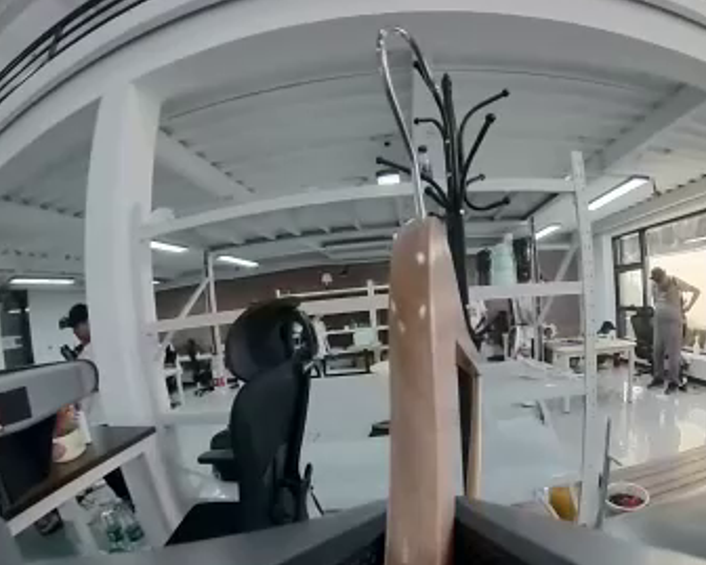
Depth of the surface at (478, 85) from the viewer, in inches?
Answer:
Maybe 76.0 in.
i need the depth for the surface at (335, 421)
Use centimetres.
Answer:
Its depth is about 161.7 cm.
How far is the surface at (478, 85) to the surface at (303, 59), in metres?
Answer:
approx 1.110 m
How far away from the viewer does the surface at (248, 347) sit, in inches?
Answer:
I'd say 26.0 in.
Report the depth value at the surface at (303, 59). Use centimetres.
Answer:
The camera is 179.3 cm from the surface at (303, 59).
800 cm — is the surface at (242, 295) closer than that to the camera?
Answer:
Yes.
